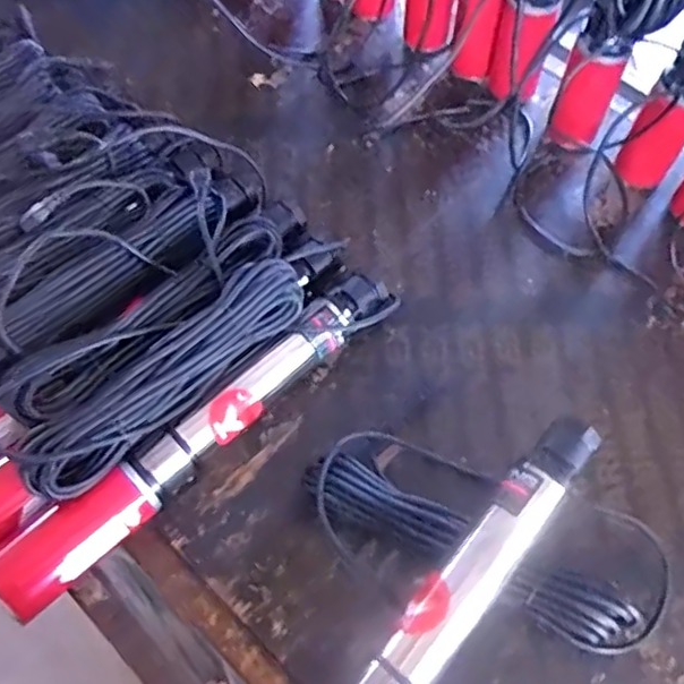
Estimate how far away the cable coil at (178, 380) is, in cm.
71.5
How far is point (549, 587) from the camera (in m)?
0.694
